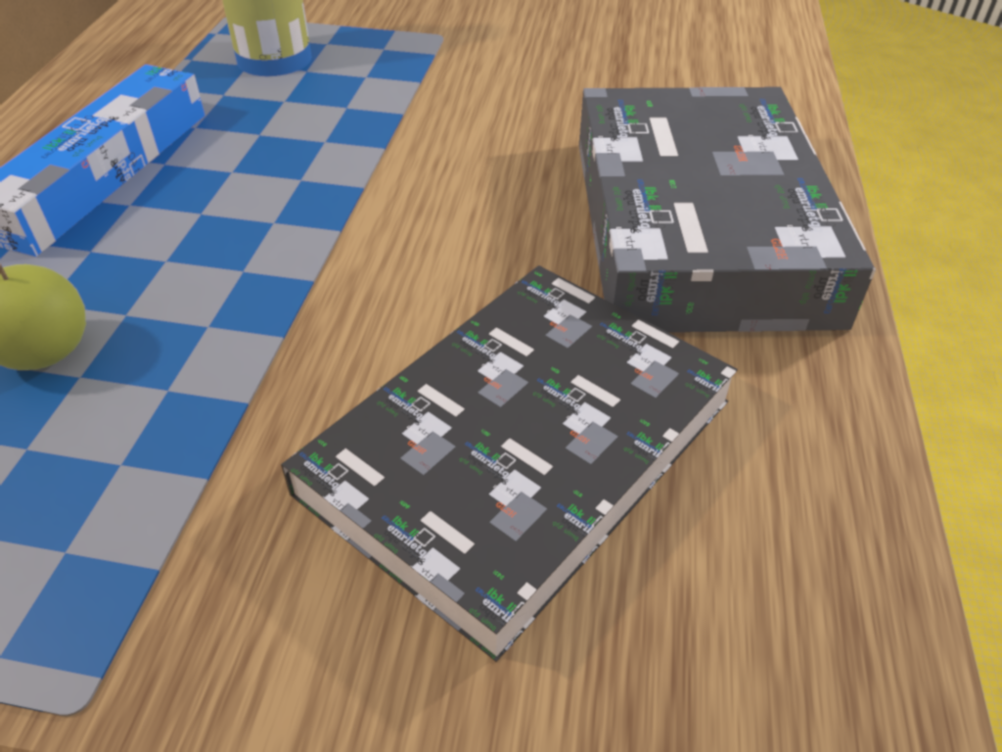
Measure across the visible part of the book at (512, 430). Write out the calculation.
True size ≈ 13.9 cm
Edges: (425, 353), (618, 525)
Size in pixels = √((618 - 425)² + (525 - 353)²) = 259 px
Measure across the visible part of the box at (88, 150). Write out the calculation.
True size ≈ 5.8 cm
Edges: (64, 121), (119, 187)
Size in pixels = √((119 - 64)² + (187 - 121)²) = 86 px
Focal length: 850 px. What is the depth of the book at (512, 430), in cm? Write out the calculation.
Depth = focal length · true size / size in pixels = 850 · 13.9 / 259 = 45.6 cm
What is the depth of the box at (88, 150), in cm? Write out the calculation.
Depth = focal length · true size / size in pixels = 850 · 5.8 / 86 = 57.3 cm
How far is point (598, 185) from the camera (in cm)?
55.8
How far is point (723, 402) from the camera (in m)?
0.478
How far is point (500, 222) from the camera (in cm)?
59.6
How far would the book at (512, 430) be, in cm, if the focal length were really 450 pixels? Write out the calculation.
Depth = focal length · true size / size in pixels = 450 · 13.9 / 259 = 24.2 cm
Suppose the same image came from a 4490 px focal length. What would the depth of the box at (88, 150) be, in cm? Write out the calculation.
Depth = focal length · true size / size in pixels = 4490 · 5.8 / 86 = 302.8 cm
